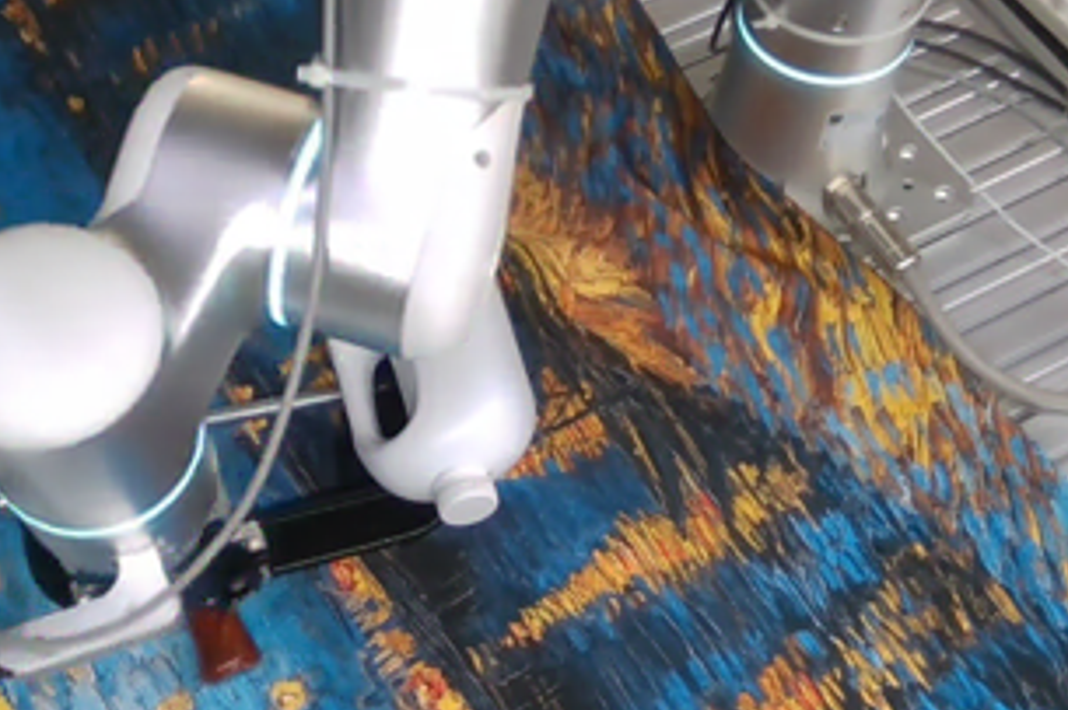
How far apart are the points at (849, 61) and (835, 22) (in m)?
0.038
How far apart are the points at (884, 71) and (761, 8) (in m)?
0.098
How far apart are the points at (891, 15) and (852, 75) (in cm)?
5.5
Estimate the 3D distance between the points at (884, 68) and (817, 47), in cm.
5.9
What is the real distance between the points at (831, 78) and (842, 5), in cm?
6.8
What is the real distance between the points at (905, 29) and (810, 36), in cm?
6.6
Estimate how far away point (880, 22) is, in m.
1.062
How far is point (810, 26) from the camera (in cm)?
107.0
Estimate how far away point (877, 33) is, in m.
1.070
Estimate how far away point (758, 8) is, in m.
1.099
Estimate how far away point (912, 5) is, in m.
1.063
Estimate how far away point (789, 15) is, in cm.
107.4
